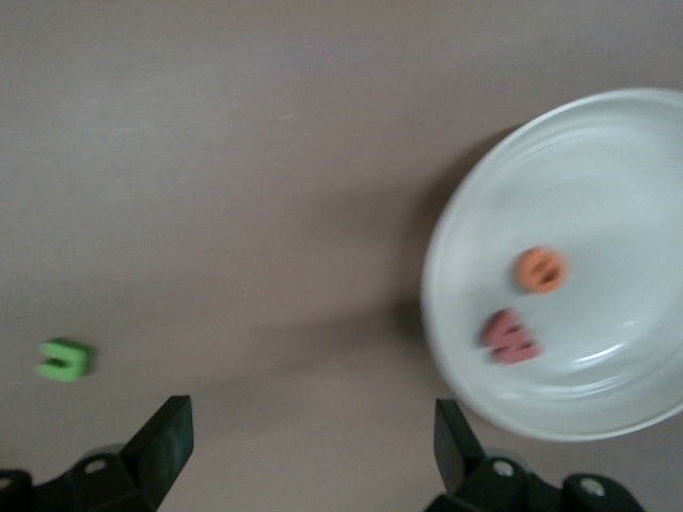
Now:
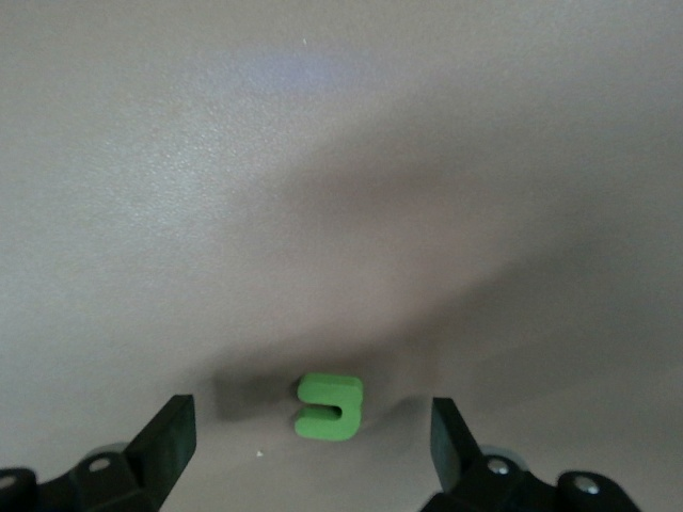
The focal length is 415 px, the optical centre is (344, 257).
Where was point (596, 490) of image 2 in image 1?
on the gripper
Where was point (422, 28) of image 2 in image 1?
[146, 156]
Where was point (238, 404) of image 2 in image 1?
[10, 349]
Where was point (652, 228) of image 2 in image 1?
[269, 296]
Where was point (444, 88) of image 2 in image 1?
[155, 192]
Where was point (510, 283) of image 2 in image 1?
[185, 309]
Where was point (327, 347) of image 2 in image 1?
[71, 324]
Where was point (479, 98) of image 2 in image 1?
[175, 202]
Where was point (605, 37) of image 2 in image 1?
[249, 186]
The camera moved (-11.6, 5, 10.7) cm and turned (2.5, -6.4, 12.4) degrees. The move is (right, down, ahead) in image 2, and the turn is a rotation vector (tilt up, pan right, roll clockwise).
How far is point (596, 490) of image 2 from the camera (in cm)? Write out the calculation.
Same point in image 1: it moves with the camera, so can't triangulate
Estimated depth: about 9.3 cm
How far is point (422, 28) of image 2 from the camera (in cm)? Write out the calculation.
Same point in image 1: (146, 156)
Lens distortion: small
With the camera's turn undone = (146, 156) rotated by (-2.5, 6.4, -12.4) degrees = (187, 217)
Parallax in x = 187 - 422 = -235 px
Pixels from centre = 187 - 344 = -157 px
Depth = (focal length * move right - pixels from centre * move ahead) / parallax = (415 * (-11.6) - (-157) * 10.7) / (-235) = (-4814 - (-1679.9)) / (-235) = -3134.1 / (-235) = 13.3 cm
